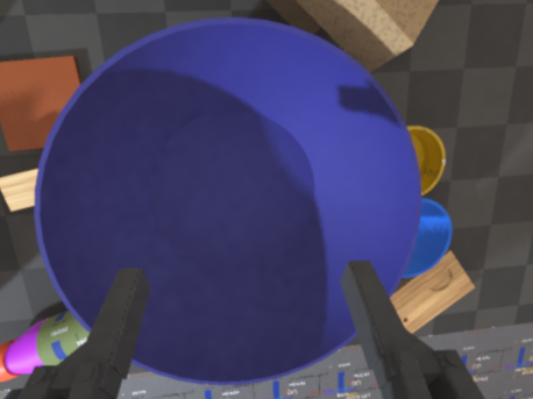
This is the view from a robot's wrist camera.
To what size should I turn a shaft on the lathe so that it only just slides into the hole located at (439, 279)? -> 2.8 cm
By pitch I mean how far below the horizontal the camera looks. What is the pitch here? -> 72 degrees
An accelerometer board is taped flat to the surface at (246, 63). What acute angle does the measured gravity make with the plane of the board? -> 27 degrees
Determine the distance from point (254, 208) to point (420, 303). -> 20.6 cm
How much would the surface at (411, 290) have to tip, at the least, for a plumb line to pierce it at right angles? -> 1 degree
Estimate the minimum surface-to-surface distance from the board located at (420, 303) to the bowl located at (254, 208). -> 9.4 cm
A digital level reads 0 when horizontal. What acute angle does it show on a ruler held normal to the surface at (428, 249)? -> 39 degrees
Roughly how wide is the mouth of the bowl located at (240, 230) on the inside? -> 22.2 cm
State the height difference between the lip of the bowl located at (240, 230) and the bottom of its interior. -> 7.8 cm
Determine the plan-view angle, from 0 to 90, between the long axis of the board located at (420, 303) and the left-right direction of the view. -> 38 degrees
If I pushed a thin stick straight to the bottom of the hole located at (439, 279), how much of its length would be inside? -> 0.4 cm
